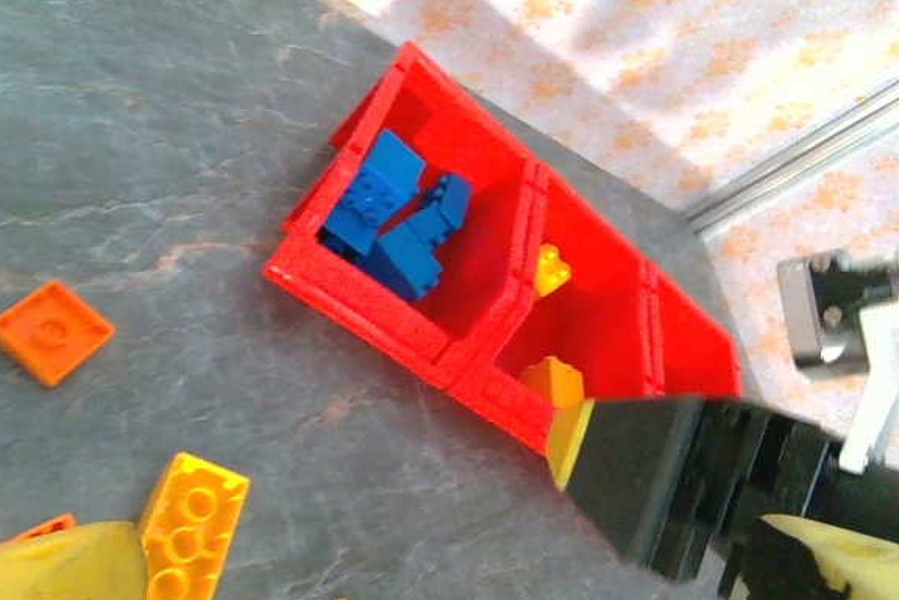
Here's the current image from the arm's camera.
(1) If you numbered the yellow brick located at column 195, row 502 and the orange square from right to left, which would get number 1: the yellow brick located at column 195, row 502 or the orange square?
Solution: the yellow brick
(2) For a person standing opposite the camera and facing it, which side of the orange square is the yellow brick located at column 195, row 502 on from their point of view, left or right?
Solution: left
